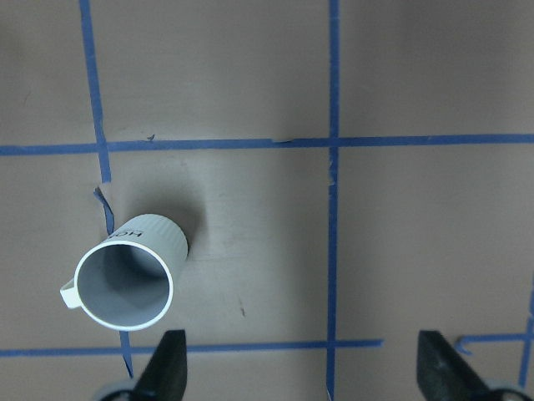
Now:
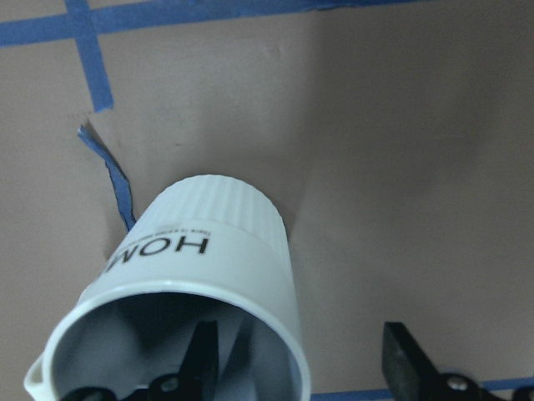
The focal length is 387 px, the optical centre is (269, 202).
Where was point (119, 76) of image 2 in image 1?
[115, 169]
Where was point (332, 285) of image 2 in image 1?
[212, 275]
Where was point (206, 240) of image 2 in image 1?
[144, 235]
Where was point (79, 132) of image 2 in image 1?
[94, 191]
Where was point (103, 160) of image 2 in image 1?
[103, 205]
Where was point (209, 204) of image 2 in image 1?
[149, 225]
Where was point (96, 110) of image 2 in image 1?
[102, 182]
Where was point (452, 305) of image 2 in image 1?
[274, 289]
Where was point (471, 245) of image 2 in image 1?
[279, 256]
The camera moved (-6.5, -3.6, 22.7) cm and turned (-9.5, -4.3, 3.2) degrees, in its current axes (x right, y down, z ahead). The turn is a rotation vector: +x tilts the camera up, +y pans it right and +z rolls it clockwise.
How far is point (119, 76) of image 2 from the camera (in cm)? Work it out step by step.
Match in image 1: (115, 169)
Lens distortion: small
Corrected for the turn = (115, 169) rotated by (9.5, 4.3, -3.2) degrees = (141, 113)
Disparity in y = 113 - 76 = 37 px
Pixels from centre = 113 - 202 = -89 px
Depth = (focal length * move down - pixels from centre * move ahead) / disparity = (387 * (-3.6) - (-89) * 22.7) / 37 = (-1393.2 - (-2020.3)) / 37 = 627.1 / 37 = 16.9 cm
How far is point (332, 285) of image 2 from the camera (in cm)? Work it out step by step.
Match in image 1: (212, 275)
Lens distortion: small
Corrected for the turn = (212, 275) rotated by (9.5, 4.3, -3.2) degrees = (244, 212)
Disparity in x = 244 - 332 = -88 px
Pixels from centre = 244 - 269 = -25 px
Depth = (focal length * move right - pixels from centre * move ahead) / disparity = (387 * (-6.5) - (-25) * 22.7) / (-88) = (-2515.5 - (-567.5)) / (-88) = -1948 / (-88) = 22.1 cm
